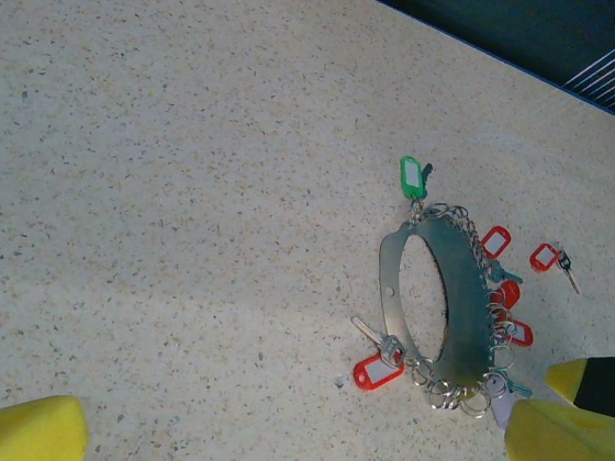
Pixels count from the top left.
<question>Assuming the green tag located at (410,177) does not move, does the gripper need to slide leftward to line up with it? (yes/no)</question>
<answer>no</answer>
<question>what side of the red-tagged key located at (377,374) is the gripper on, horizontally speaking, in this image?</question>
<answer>left</answer>
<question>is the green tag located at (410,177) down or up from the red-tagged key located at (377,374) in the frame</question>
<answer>up</answer>
